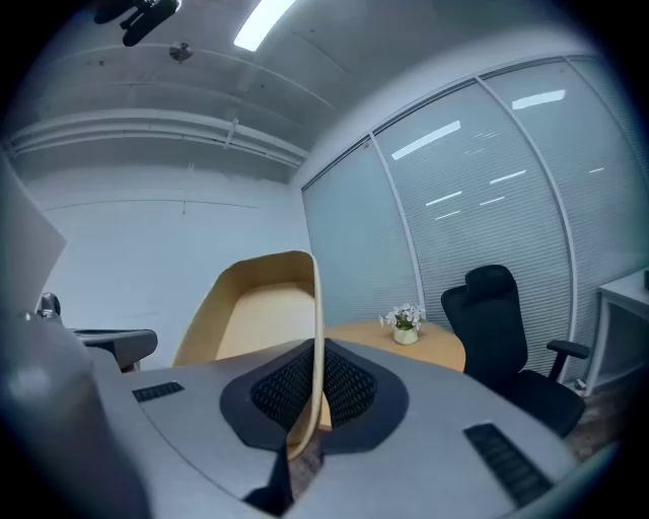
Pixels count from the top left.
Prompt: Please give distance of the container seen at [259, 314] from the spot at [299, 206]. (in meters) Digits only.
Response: 1.874

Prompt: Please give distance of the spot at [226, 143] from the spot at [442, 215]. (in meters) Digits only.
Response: 2.002

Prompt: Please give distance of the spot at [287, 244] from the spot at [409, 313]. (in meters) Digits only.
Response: 1.471

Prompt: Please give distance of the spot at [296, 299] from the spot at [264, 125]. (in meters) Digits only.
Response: 2.548

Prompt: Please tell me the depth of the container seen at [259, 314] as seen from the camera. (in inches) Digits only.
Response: 5.7

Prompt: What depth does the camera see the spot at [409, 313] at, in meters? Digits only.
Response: 0.664

